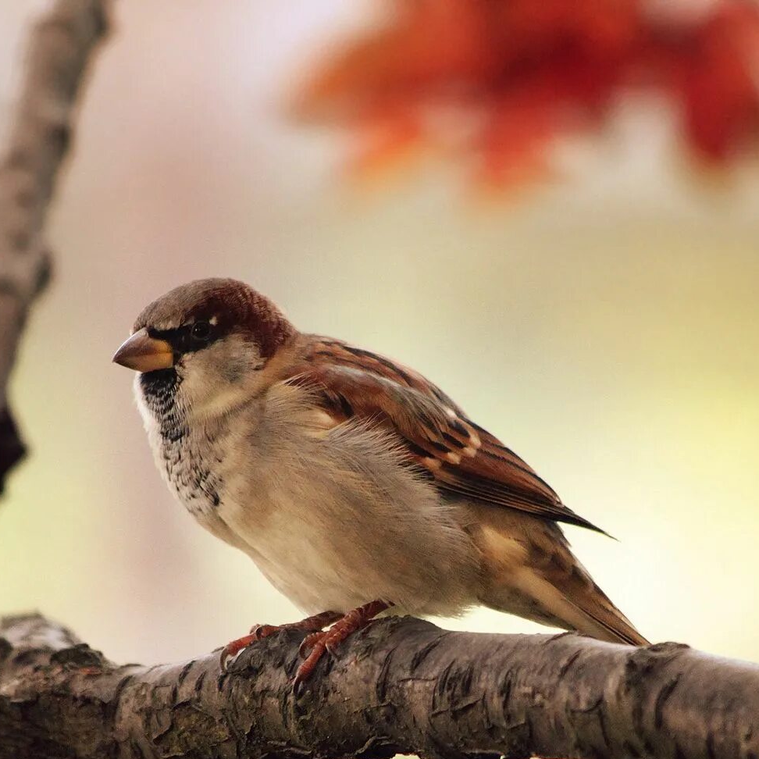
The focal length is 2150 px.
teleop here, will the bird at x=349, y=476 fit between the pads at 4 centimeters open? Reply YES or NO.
NO

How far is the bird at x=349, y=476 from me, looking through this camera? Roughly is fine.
43 centimeters

